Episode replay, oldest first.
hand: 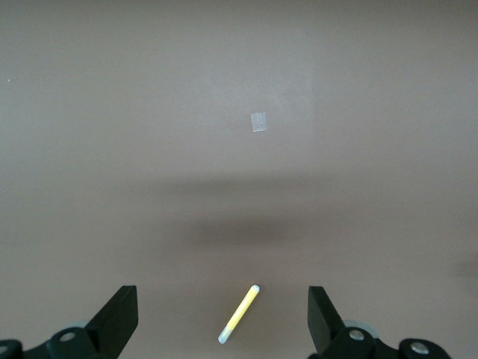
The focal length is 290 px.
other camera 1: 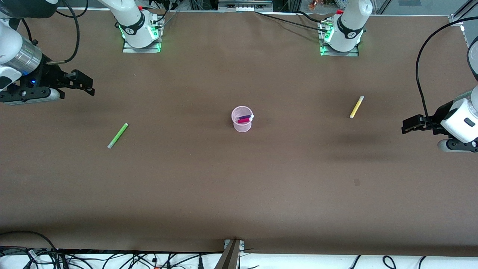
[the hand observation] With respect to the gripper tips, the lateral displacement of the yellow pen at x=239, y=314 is 0.6 centimetres right.
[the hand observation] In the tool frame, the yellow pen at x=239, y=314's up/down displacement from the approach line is 21.5 centimetres down.
